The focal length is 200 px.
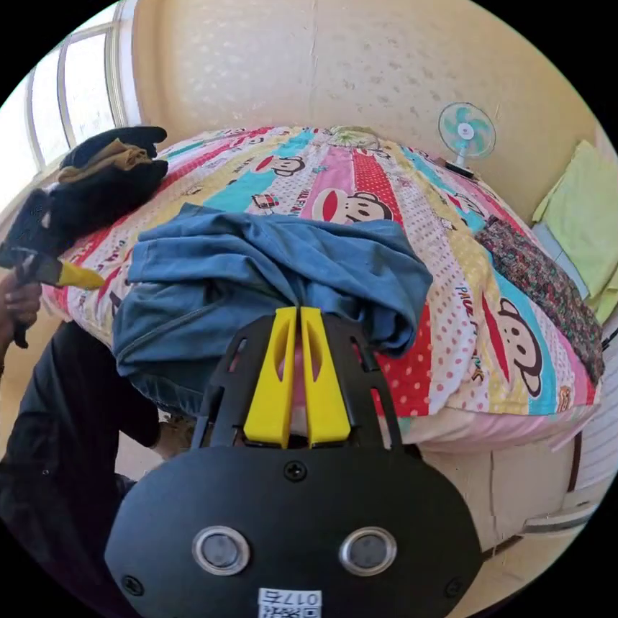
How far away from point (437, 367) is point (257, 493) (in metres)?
0.211

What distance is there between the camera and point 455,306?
24.4 centimetres

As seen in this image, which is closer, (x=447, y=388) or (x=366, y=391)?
(x=366, y=391)

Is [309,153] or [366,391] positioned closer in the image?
[366,391]

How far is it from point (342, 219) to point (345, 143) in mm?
833

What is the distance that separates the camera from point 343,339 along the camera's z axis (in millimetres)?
95

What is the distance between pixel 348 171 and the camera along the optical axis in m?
0.525

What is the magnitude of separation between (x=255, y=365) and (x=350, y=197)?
44.3 cm

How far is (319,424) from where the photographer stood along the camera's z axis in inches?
2.39

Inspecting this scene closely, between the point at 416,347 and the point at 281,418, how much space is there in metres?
0.180

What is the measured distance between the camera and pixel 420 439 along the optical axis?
160mm

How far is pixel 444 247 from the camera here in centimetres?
33.7

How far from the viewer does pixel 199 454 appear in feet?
0.140

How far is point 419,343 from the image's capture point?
19.7cm

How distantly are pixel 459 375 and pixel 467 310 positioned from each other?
113 mm

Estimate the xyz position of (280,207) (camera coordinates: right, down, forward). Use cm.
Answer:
(-5.4, -20.0, 36.6)

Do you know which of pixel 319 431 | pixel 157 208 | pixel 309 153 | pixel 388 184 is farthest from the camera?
pixel 309 153

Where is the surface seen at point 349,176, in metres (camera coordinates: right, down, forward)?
(0.119, -0.372, 0.496)

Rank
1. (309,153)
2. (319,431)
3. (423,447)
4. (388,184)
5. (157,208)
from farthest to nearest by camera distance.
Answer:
1. (309,153)
2. (388,184)
3. (157,208)
4. (423,447)
5. (319,431)

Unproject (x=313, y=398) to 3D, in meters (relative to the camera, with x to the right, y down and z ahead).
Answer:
(0.002, 0.033, 0.069)

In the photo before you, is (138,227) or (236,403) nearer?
(236,403)

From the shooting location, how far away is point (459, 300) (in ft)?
0.824

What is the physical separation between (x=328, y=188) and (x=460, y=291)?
36.5cm
